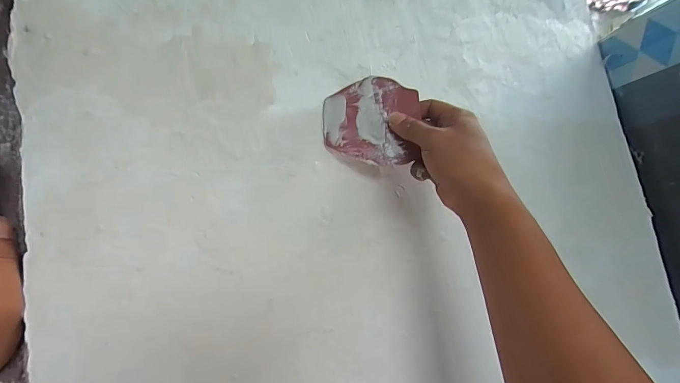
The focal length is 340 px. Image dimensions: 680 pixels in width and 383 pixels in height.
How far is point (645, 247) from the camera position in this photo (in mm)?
586

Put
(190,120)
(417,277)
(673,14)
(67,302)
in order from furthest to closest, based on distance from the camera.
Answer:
1. (673,14)
2. (417,277)
3. (190,120)
4. (67,302)

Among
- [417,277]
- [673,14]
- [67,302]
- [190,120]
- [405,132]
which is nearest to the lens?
[67,302]

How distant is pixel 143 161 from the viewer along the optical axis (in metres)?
0.276

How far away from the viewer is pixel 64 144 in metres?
0.254

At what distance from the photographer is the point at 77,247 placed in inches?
9.66

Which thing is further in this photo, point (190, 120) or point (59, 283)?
point (190, 120)

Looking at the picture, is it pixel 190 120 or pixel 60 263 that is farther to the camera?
pixel 190 120

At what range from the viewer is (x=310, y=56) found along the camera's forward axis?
0.370 meters

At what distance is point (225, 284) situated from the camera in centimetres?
28.9

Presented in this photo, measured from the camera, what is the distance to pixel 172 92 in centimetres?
29.7

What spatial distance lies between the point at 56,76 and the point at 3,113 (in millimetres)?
58

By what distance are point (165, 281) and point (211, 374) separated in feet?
0.269

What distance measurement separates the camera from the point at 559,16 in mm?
608

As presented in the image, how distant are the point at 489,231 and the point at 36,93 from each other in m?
0.366

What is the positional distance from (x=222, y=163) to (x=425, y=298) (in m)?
0.255

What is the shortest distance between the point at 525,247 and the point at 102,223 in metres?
0.325

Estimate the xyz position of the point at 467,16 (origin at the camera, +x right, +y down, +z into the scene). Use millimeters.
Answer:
(187, -257, 500)

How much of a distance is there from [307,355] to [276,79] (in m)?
0.267

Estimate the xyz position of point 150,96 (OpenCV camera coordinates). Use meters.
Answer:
(-0.160, -0.081, 0.288)

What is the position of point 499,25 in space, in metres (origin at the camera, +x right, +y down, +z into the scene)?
(0.247, -0.257, 0.528)

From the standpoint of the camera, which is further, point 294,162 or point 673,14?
point 673,14

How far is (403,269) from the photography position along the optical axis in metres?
0.372
